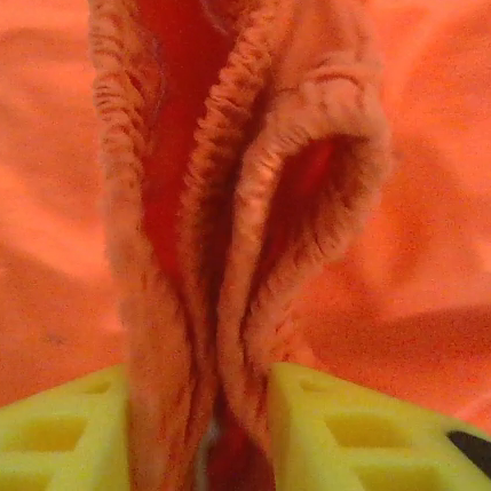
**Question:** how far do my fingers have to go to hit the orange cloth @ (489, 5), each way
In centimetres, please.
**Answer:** 11.3cm to the right, 7.0cm up, 12.7cm forward

